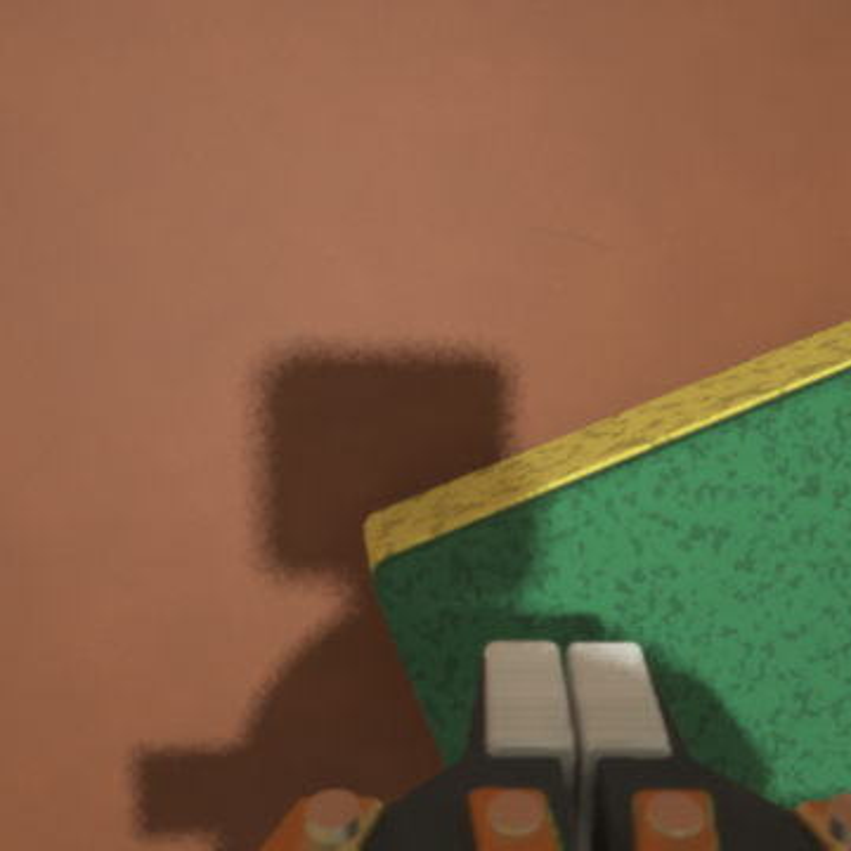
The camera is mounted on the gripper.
1. Relative move from jaws to the sponge in centimeters? Round it.
right 3 centimeters / up 0 centimeters / forward 3 centimeters
2. Tell me the along-axis distance from the gripper's tips to point (568, 407). I need it in centimeters. Round it.
6 centimeters
3. what correction lines the end effector up with point (5, 466)? horizontal and vertical
I need it in centimeters. Round it.
left 9 centimeters / up 1 centimeter
4. Ignoring left-right and up-down, how far ahead of the fingers along the gripper's pointing direction is point (5, 466) in centimeters? Round it.
5 centimeters
